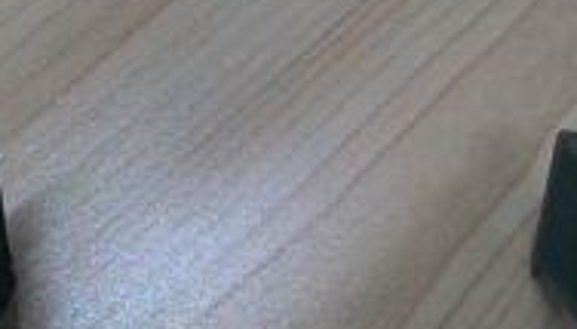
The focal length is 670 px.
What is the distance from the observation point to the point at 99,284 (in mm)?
98

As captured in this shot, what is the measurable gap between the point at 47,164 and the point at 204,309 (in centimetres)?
3.5

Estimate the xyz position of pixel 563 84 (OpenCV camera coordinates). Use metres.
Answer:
(0.048, -0.014, 0.123)

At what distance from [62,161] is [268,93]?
3.7 centimetres

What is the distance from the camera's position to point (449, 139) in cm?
11.6

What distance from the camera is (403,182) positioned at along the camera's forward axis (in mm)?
111

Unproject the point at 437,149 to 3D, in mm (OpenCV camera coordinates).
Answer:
(25, -3, 115)

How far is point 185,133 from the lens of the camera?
0.111 meters

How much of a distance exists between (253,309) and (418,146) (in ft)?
0.130

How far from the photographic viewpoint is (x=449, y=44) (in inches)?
4.89

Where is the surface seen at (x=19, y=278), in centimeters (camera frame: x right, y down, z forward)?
(-4.1, 1.7, 9.8)

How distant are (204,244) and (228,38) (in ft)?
0.128

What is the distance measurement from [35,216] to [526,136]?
83mm

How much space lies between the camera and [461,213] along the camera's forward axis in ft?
0.361

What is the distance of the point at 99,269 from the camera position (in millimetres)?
99

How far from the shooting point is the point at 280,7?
12.4 centimetres

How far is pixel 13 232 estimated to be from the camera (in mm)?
101

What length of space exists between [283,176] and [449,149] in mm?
29
